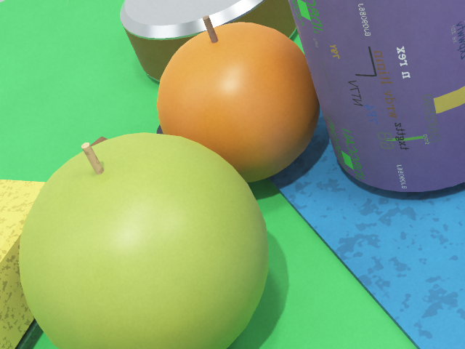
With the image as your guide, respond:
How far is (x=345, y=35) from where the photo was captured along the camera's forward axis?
242 millimetres

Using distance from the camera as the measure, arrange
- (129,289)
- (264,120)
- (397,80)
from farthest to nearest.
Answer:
1. (264,120)
2. (397,80)
3. (129,289)

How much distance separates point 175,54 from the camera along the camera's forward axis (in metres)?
0.30

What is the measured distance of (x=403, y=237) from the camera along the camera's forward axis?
0.27 m

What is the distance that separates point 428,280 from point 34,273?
0.397 ft

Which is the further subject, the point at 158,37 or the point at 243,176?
the point at 158,37

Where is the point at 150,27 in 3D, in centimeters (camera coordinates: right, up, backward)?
(-3.7, 6.7, -36.9)

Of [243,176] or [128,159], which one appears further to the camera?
[243,176]

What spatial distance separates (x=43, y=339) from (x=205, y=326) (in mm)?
91

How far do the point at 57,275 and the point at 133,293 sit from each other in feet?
0.07

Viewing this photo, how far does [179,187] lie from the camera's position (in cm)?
22.6

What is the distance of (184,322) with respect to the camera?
22.2 centimetres

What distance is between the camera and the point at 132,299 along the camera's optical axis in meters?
0.22

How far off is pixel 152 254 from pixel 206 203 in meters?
0.02

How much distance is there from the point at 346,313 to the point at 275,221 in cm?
5.4

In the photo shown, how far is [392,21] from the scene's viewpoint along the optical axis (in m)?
0.23

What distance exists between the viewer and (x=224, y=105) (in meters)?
0.28

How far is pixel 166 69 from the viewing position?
300 mm

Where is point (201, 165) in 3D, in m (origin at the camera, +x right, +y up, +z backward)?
(-0.009, 0.003, -0.236)

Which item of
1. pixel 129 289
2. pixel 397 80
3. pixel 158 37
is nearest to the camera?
pixel 129 289

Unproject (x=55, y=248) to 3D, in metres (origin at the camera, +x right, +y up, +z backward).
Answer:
(-0.049, -0.020, -0.224)

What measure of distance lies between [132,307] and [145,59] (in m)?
0.19
